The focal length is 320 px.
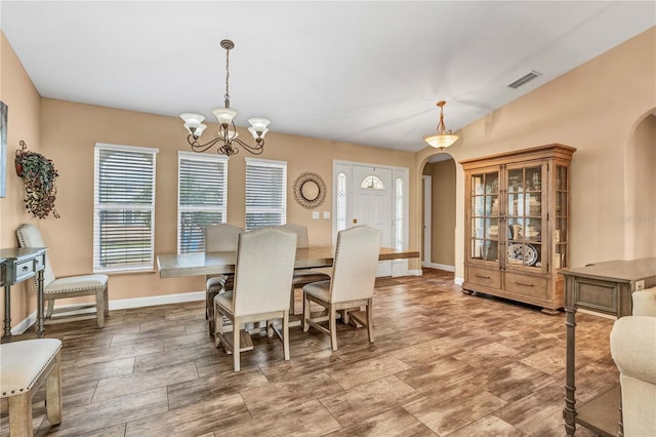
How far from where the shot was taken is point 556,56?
3668 mm

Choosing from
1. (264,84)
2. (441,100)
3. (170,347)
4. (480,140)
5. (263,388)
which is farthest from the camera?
(480,140)

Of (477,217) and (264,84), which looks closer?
(264,84)

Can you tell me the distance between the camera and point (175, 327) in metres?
3.32

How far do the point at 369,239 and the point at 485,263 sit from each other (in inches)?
103

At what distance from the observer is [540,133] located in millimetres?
4387

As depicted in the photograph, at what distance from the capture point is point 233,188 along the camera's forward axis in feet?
15.1

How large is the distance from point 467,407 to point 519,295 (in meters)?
2.73

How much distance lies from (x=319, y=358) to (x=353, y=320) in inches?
34.3

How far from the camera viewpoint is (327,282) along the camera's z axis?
3.16 metres

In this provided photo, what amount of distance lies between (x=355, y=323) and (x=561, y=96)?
3.87 meters

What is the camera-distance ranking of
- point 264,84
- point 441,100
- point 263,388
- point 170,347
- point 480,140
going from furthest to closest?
point 480,140 > point 441,100 > point 264,84 > point 170,347 > point 263,388

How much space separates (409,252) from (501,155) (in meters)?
2.19

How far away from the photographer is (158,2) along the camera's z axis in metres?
2.41

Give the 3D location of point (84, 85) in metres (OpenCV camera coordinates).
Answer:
(-2.56, -1.40, 3.41)

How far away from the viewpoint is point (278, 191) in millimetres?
4957

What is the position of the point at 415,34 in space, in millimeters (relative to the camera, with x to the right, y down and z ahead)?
(800, -1680, 2961)

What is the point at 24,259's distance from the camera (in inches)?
90.4

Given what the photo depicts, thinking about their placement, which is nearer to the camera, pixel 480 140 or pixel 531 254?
pixel 531 254

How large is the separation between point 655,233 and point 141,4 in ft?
19.6

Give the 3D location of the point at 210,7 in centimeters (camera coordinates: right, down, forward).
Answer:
(-89, -160, 246)

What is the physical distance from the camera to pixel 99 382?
87.8 inches
